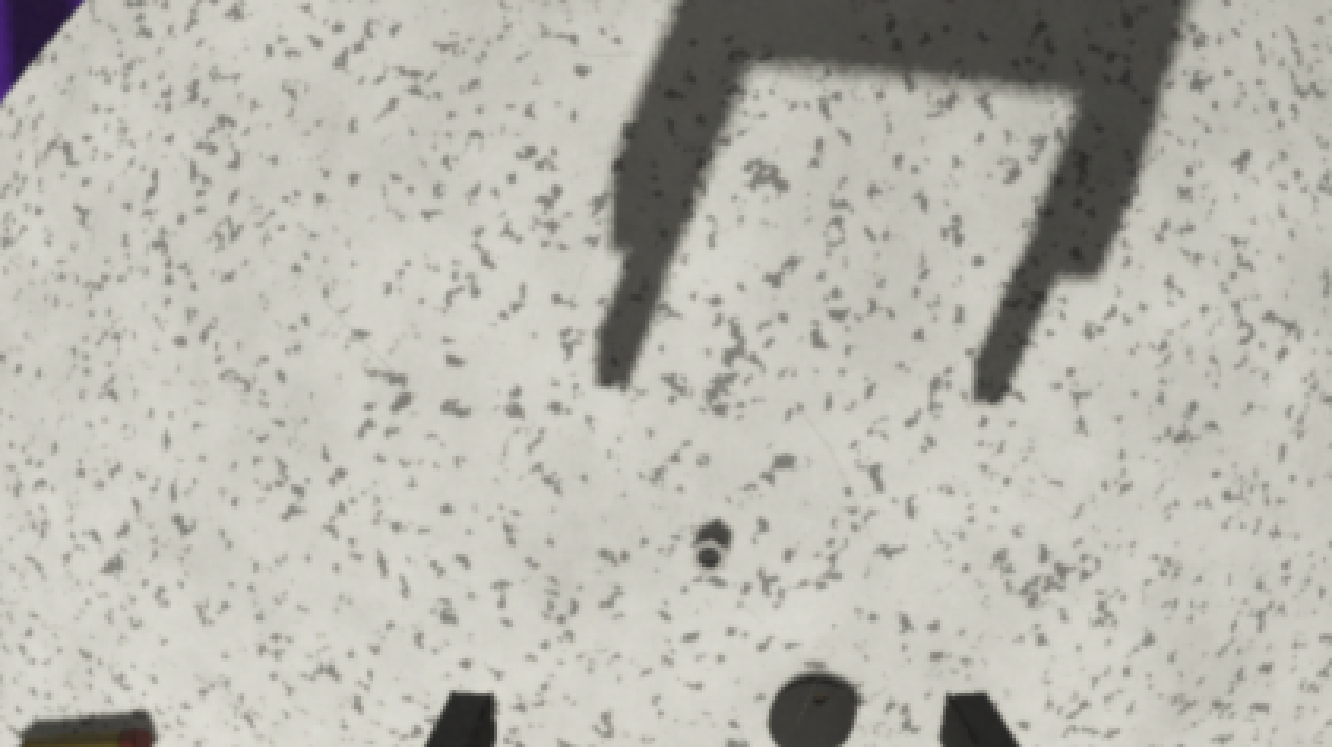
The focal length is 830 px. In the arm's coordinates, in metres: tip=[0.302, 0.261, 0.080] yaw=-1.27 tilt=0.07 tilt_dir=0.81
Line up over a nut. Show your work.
Nut: pixel (713, 564)
Spot straight below the gripper: (718, 598)
Offset right in the picture: about -0.002 m
Offset up in the picture: about 0.012 m
Picture right, in the arm's axes = (cos(yaw), sin(yaw)) = (cos(-1.27), sin(-1.27)) = (0.296, -0.955)
Picture up, in the arm's axes = (-sin(yaw), cos(yaw)) = (0.955, 0.296)
Move = offset right * picture right + offset up * picture up = -0.002 * (0.296, -0.955) + 0.012 * (0.955, 0.296) = (0.011, 0.005) m
Goal = tip + move = (0.302, 0.261) + (0.011, 0.005) = (0.313, 0.266) m
Distance to move = sqrt(0.011^2 + 0.005^2) = 0.012 m
Lined up before the move (within 0.02 m)? 0.012 < 0.02, so yes
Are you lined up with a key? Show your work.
Key: pixel (808, 729)
Spot straight below the gripper: (718, 598)
Offset right in the picture: about 0.029 m
Offset up in the picture: about -0.042 m
Picture right, in the arm's axes = (cos(yaw), sin(yaw)) = (cos(-1.27), sin(-1.27)) = (0.296, -0.955)
Picture up, in the arm's axes = (-sin(yaw), cos(yaw)) = (0.955, 0.296)
Move = offset right * picture right + offset up * picture up = 0.029 * (0.296, -0.955) + (-0.042) * (0.955, 0.296) = (-0.032, -0.040) m
Goal = tip + move = (0.302, 0.261) + (-0.032, -0.040) = (0.270, 0.221) m
Distance to move = sqrt((-0.032)^2 + (-0.040)^2) = 0.051 m
Lined up (within 0.02 m)? 0.051 >= 0.02, so no
